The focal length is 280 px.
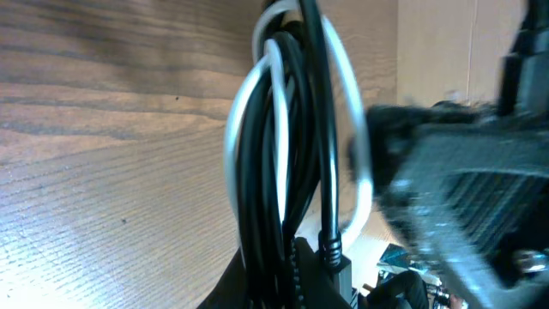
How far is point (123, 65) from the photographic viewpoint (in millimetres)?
196

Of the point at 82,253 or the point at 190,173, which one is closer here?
the point at 82,253

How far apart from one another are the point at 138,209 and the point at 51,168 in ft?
0.21

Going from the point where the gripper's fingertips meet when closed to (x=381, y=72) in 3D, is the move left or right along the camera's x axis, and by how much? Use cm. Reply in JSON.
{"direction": "right", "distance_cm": 25.1}

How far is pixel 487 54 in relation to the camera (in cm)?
64.8

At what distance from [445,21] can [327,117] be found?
2.597ft

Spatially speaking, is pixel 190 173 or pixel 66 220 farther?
pixel 190 173

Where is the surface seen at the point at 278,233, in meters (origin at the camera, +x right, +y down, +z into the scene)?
(0.000, 0.022, 0.079)

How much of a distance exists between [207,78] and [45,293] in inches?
7.67

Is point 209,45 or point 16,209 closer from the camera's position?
point 16,209

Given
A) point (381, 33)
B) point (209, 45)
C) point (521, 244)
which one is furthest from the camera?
point (381, 33)

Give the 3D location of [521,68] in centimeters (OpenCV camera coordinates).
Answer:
(9.9, -3.5, 11.2)

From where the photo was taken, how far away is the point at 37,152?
0.530ft

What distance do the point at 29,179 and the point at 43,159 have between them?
0.01 metres

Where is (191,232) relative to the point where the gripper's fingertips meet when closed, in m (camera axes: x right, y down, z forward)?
(-0.077, 0.037, 0.160)

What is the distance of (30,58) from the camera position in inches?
6.14

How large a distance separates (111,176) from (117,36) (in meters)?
0.10

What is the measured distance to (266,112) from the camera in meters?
0.09

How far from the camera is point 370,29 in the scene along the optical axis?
1.919ft

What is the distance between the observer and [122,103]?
7.77 inches

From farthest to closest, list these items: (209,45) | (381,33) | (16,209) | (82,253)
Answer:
(381,33), (209,45), (82,253), (16,209)

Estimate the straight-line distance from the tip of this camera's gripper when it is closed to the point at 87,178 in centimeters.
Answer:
15.4

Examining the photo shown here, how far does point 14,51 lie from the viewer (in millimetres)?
151

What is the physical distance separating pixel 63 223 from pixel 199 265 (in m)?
0.13

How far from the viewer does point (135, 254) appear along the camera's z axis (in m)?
0.21

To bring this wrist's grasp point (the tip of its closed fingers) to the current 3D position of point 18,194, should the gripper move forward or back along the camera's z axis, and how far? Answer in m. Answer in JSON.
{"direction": "forward", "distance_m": 0.061}

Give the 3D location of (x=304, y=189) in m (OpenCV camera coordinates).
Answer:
(0.009, 0.011, 0.088)
